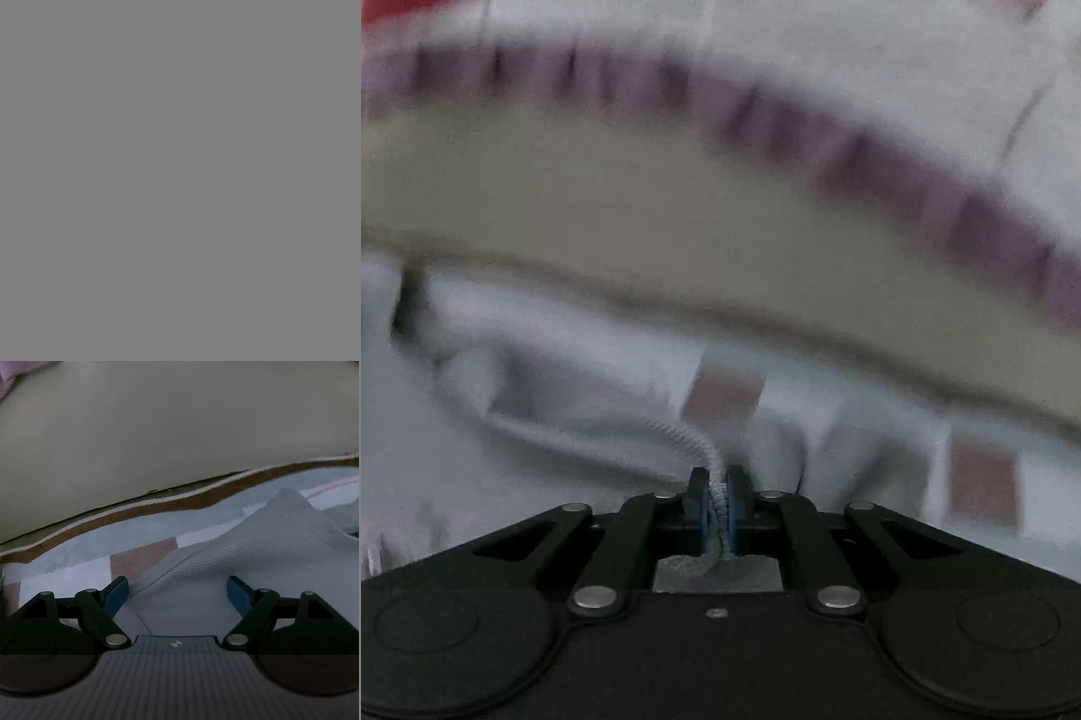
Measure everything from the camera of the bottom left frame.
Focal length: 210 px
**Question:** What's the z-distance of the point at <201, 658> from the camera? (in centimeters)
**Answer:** about 5.4 cm

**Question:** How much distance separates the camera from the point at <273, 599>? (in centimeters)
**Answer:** about 9.3 cm

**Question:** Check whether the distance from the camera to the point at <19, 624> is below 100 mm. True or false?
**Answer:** true

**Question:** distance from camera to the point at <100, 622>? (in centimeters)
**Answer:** about 7.3 cm

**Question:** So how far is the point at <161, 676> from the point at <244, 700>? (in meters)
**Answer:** about 0.023 m

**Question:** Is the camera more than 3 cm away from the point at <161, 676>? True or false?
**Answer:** true

